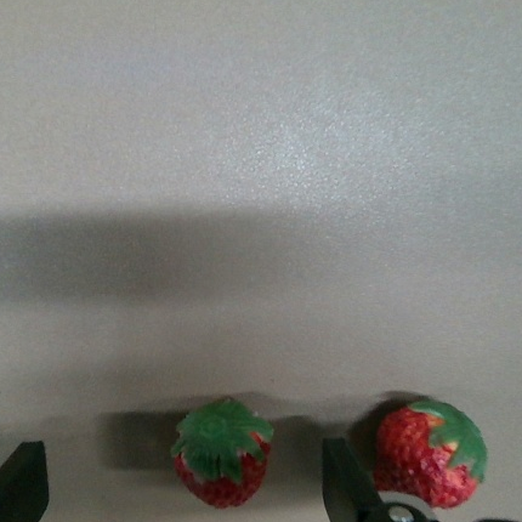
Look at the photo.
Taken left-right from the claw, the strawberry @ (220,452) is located 1 centimeter right.
